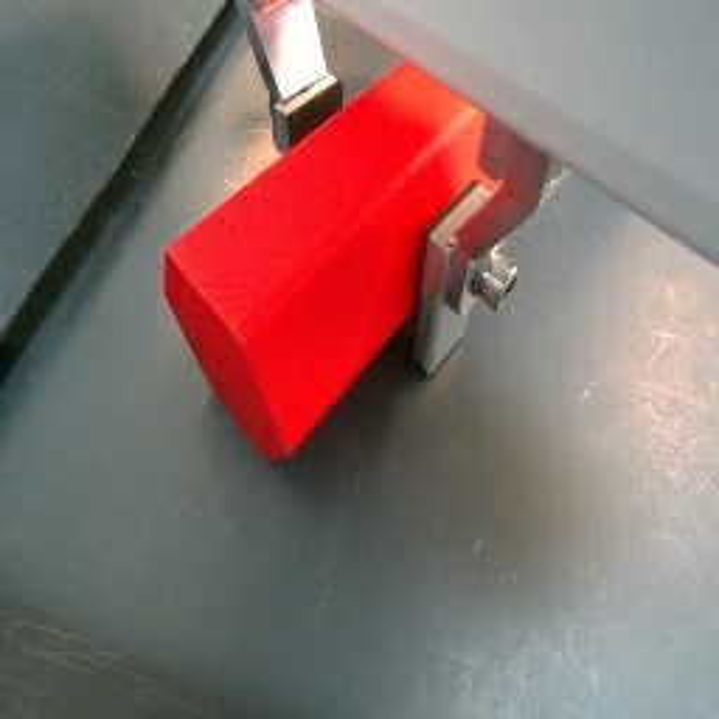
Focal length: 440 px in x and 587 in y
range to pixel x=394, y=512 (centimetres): 12
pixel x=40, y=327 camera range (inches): 6
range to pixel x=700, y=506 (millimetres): 120
